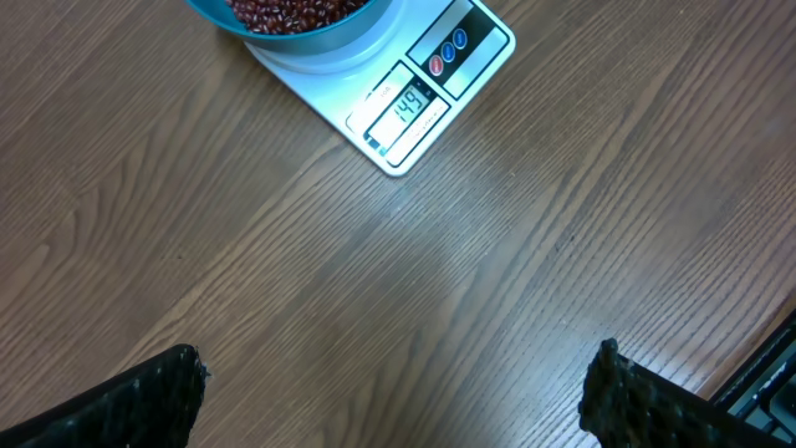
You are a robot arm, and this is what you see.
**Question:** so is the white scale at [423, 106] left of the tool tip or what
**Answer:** no

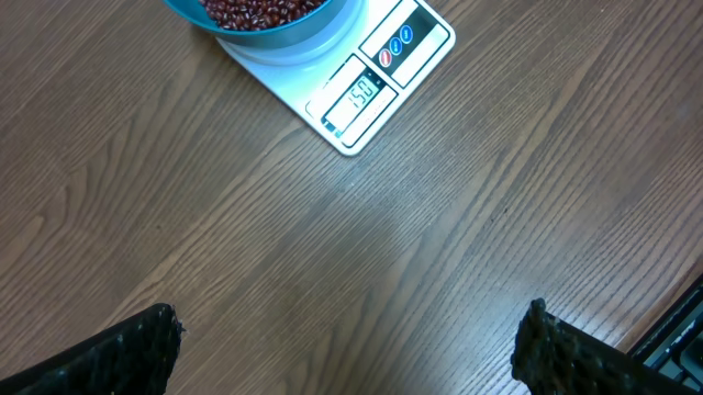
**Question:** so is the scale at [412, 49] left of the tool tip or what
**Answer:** no

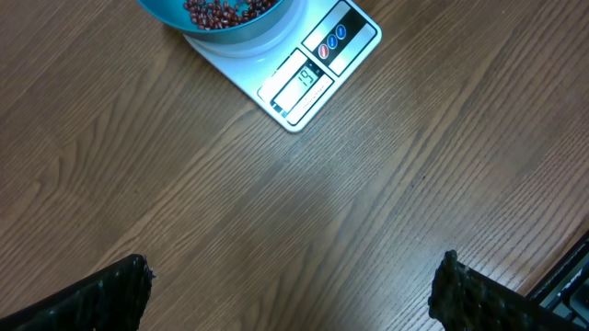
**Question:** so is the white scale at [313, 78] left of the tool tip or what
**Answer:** no

